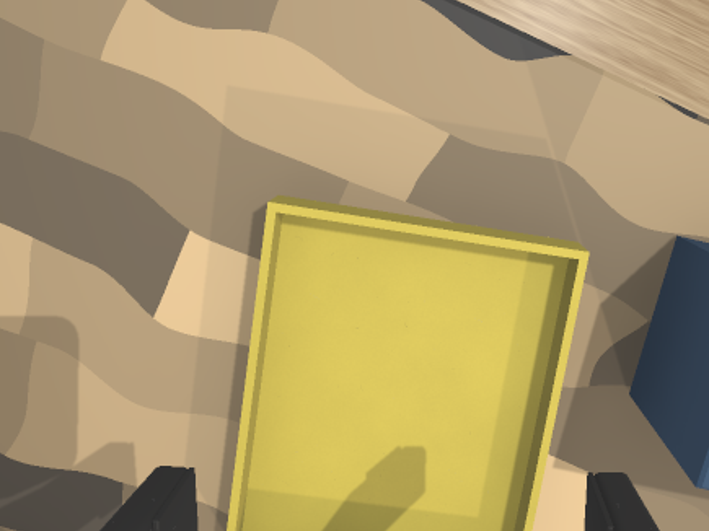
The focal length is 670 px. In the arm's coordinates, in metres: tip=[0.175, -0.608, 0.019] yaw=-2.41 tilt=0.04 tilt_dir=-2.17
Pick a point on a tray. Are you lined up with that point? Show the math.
Tray: at (398, 403)
Going straight down, the gripper lands at: (401, 357)
Error right in the picture ≈ -0.001 m
Error up in the picture ≈ -0.015 m
Picture right, in the arm's axes = (cos(yaw), sin(yaw)) = (cos(-2.41), sin(-2.41)) = (-0.744, -0.668)
Picture up, in the arm's axes = (-sin(yaw), cos(yaw)) = (0.668, -0.744)
Move = error right * picture right + error up * picture up = -0.001 * (-0.744, -0.668) + (-0.015) * (0.668, -0.744) = (-0.009, 0.012) m
New position = tip + move = (0.175, -0.608) + (-0.009, 0.012) = (0.166, -0.596) m
Distance to move = sqrt((-0.009)^2 + 0.012^2) = 0.015 m
Lined up (within 0.02 m)? 0.015 < 0.02, so yes
